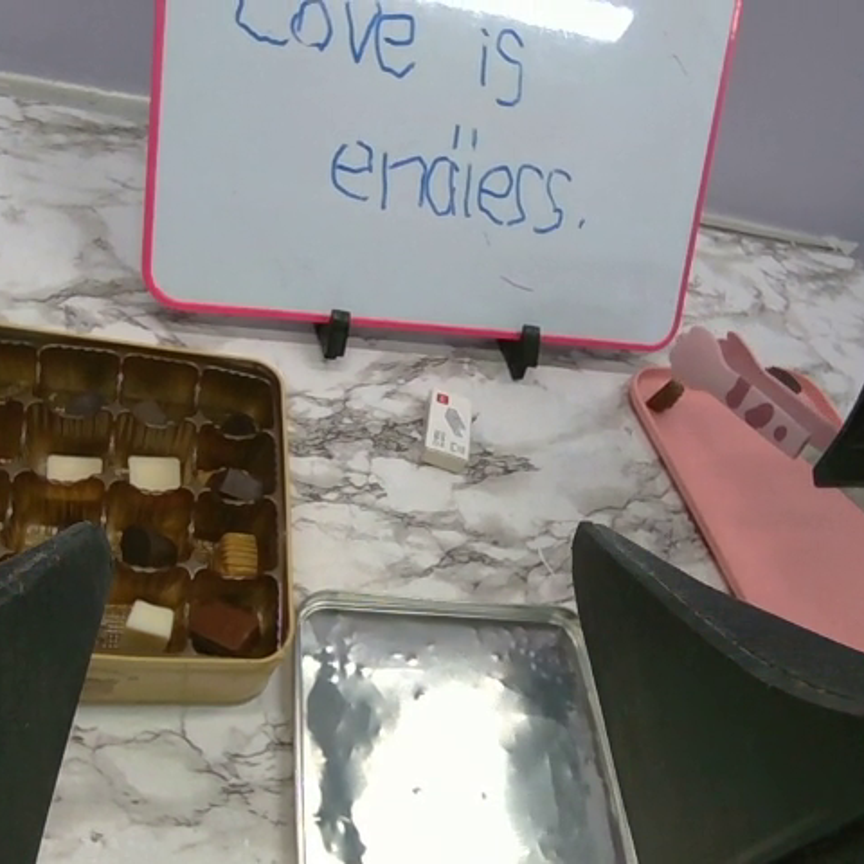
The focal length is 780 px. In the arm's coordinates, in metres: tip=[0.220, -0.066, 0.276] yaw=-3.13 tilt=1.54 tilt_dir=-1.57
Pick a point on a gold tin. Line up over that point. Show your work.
Gold tin: pixel (33, 395)
Going straight down, the gripper lands at: (173, 837)
Offset right in the picture ≈ -0.110 m
Offset up in the picture ≈ 0.203 m
Picture right, in the arm's axes = (cos(yaw), sin(yaw)) = (cos(-3.13), sin(-3.13)) = (-1.000, -0.012)
Picture up, in the arm's axes = (-sin(yaw), cos(yaw)) = (0.012, -1.000)
Move = offset right · picture right + offset up · picture up = -0.110 · (-1.000, -0.012) + 0.203 · (0.012, -1.000) = (0.112, -0.202) m
New position = tip + move = (0.220, -0.066) + (0.112, -0.202) = (0.332, -0.268) m
Distance to move = √(0.112² + (-0.202)²) = 0.231 m
Lined up to begin with (within 0.02 m)? 0.231 ≥ 0.02, so no
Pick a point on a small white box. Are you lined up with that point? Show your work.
Small white box: pixel (450, 414)
Going straight down, the gripper lands at: (173, 837)
Offset right in the picture ≈ 0.144 m
Offset up in the picture ≈ 0.267 m
Picture right, in the arm's axes = (cos(yaw), sin(yaw)) = (cos(-3.13), sin(-3.13)) = (-1.000, -0.012)
Picture up, in the arm's axes = (-sin(yaw), cos(yaw)) = (0.012, -1.000)
Move = offset right · picture right + offset up · picture up = 0.144 · (-1.000, -0.012) + 0.267 · (0.012, -1.000) = (-0.141, -0.269) m
New position = tip + move = (0.220, -0.066) + (-0.141, -0.269) = (0.079, -0.335) m
Distance to move = √((-0.141)² + (-0.269)²) = 0.304 m
Lined up (within 0.02 m)? 0.304 ≥ 0.02, so no
